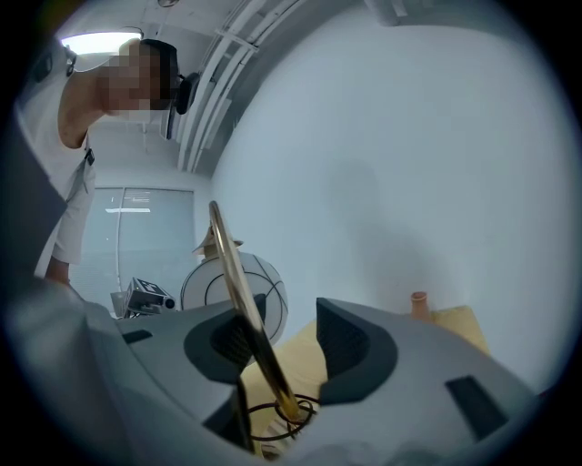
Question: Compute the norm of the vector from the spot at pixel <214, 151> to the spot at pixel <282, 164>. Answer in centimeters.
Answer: 219.6 cm

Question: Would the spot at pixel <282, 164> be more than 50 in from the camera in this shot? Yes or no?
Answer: no

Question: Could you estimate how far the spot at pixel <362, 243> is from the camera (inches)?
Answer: 18.1 in

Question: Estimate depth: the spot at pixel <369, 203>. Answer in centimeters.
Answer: 43.7 cm

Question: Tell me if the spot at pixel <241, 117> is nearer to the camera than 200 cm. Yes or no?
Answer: yes

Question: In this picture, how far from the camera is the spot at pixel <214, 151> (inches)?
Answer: 83.0 in

